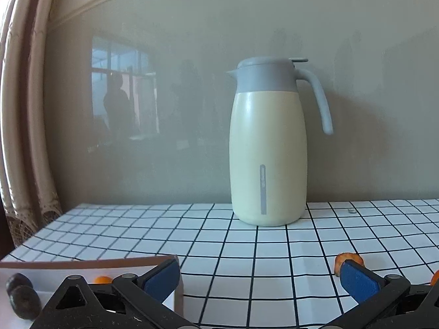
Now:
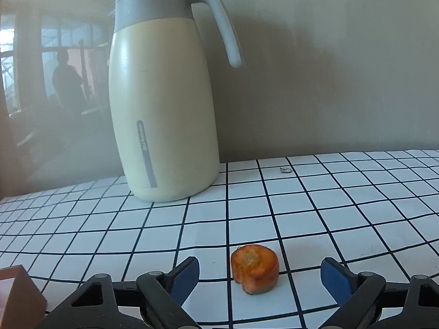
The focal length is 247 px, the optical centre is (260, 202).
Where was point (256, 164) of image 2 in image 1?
[329, 205]
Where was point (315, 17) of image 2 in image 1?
[376, 92]
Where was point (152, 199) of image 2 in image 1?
[258, 223]
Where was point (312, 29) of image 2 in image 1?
[373, 102]
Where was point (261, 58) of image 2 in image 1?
[337, 123]
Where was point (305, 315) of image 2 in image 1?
hidden
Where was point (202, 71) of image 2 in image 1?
[304, 134]
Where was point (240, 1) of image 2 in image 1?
[323, 76]
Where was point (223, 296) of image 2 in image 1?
[328, 283]
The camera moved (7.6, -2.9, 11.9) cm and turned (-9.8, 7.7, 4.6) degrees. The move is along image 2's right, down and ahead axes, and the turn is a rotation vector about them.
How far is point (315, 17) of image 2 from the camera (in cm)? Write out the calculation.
Match in image 1: (376, 92)
Lens distortion: too large to triangulate
Depth ~ 30.1 cm
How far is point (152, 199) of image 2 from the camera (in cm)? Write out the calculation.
Match in image 1: (258, 223)
Lens distortion: too large to triangulate
Depth ~ 27.8 cm
